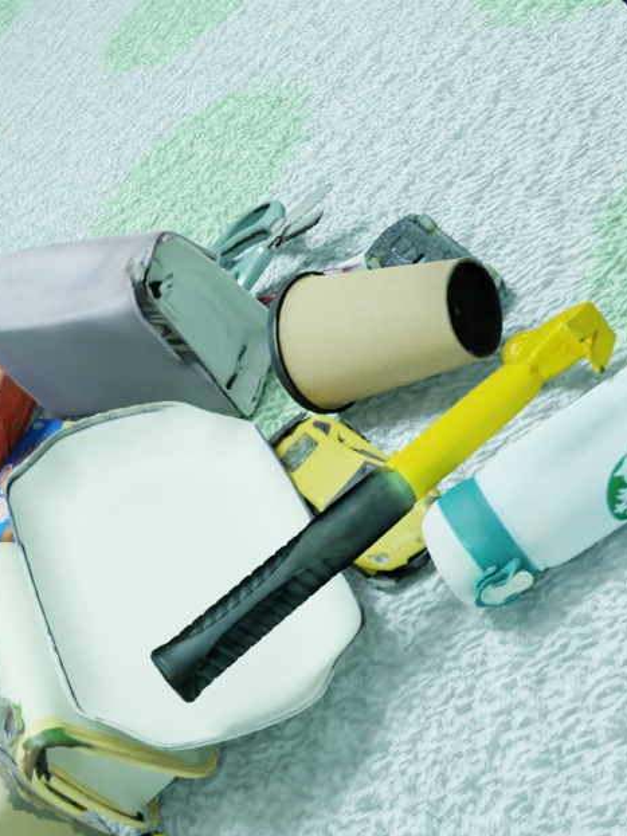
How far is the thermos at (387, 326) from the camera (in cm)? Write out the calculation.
Edge pixels: (271, 346), (503, 326)
True size parallel to the image plane ≈ 14.3 cm
Size in the image = sqrt((503 - 271)^2 + (346 - 326)^2) = 233 px
Focal length ≈ 1230 px
Depth = focal length * true size / size in the image = 1230 * 14.3 / 233 = 75.5 cm
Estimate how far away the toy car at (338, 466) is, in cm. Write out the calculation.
Edge pixels: (301, 414), (416, 574)
True size parallel to the image plane ≈ 11.6 cm
Size in the image = sqrt((416 - 301)^2 + (574 - 414)^2) = 197 px
Depth = focal length * true size / size in the image = 1230 * 11.6 / 197 = 72.4 cm
